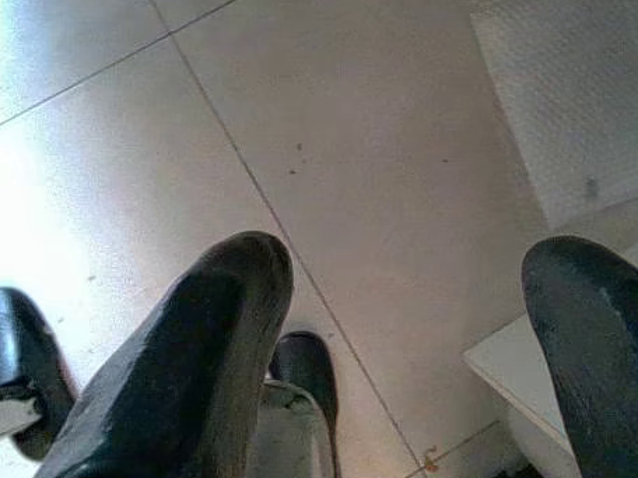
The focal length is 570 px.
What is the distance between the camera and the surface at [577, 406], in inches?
around 3.2 in
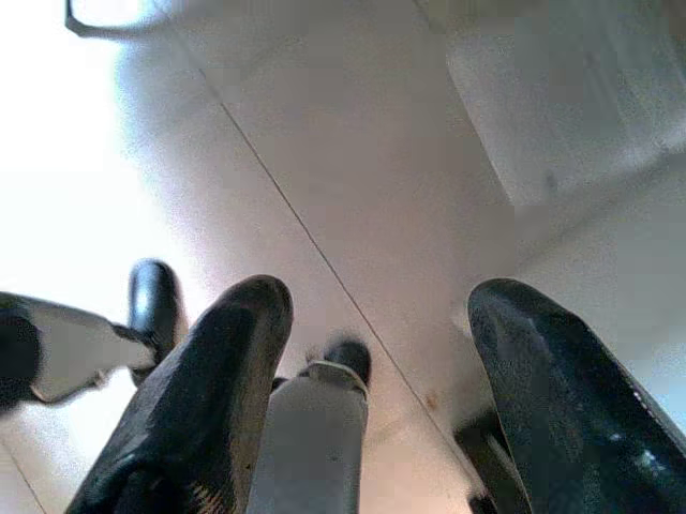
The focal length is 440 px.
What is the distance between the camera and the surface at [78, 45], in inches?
around 25.3 in
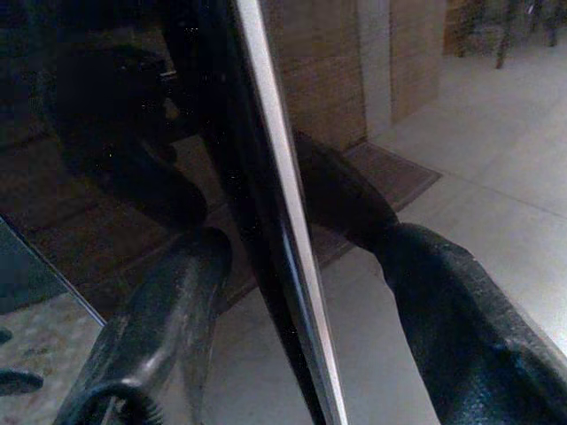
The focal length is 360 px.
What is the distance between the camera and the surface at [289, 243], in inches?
around 3.2 in
